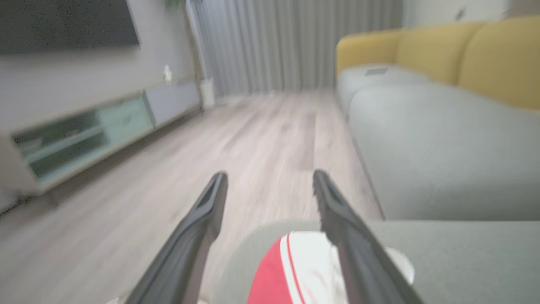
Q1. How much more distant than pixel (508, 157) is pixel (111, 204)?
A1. 718 mm, approximately.

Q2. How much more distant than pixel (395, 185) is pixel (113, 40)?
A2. 1328 mm, approximately.

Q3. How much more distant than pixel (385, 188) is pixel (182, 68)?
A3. 2397 mm, approximately.

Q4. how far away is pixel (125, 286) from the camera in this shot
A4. About 716 mm.

